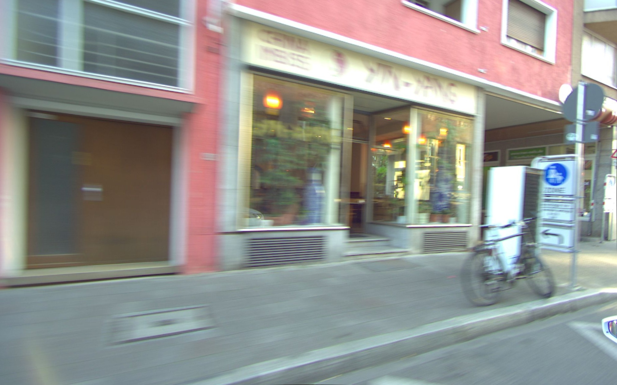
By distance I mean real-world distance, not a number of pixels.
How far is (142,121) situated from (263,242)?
2.57 meters

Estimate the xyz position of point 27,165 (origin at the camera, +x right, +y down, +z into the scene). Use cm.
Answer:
(-370, -37, 413)

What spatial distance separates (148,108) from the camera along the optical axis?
4.43 m

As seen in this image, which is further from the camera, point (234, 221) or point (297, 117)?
point (297, 117)

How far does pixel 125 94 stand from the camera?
3.96m

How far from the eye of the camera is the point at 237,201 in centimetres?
506

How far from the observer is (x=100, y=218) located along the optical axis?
4.46 meters

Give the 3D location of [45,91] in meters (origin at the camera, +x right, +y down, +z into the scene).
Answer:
(-3.21, -1.20, 3.83)

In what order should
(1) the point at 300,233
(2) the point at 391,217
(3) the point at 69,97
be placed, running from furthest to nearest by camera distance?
(2) the point at 391,217, (1) the point at 300,233, (3) the point at 69,97

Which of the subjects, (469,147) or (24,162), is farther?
(469,147)

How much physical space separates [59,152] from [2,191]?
75 cm

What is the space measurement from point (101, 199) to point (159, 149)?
1.04 m

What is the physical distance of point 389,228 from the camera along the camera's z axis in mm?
7111

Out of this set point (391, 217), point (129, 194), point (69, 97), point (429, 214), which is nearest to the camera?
point (69, 97)

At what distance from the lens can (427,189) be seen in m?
8.05

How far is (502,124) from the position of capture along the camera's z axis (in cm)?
1145

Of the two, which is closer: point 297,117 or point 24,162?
point 24,162

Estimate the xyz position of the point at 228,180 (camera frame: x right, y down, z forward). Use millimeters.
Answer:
(-1292, -219, 4998)

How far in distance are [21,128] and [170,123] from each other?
5.81 ft

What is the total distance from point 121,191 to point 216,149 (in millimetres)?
1465

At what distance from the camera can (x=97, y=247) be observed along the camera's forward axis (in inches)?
176

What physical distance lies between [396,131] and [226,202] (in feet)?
21.8

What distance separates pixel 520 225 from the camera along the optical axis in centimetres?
461
